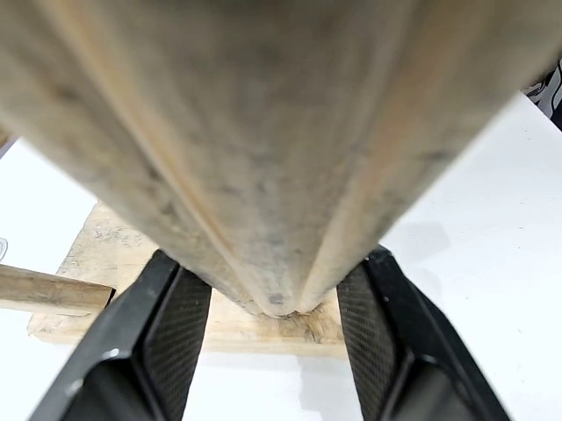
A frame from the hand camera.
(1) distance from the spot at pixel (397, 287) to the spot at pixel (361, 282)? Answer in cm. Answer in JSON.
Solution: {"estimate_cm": 0.8}
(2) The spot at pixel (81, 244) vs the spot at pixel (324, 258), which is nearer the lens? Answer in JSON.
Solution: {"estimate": "spot at pixel (324, 258)"}
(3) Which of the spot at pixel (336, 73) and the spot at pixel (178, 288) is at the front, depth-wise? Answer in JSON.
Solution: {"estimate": "spot at pixel (336, 73)"}
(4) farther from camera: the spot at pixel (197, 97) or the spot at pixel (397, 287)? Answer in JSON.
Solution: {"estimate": "spot at pixel (397, 287)"}
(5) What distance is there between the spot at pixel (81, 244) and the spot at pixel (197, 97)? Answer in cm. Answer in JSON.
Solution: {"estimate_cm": 21.3}
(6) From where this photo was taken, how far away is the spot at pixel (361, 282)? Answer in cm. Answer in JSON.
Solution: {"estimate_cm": 6.7}
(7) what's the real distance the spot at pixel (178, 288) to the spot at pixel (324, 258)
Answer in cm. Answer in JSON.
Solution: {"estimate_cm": 3.6}
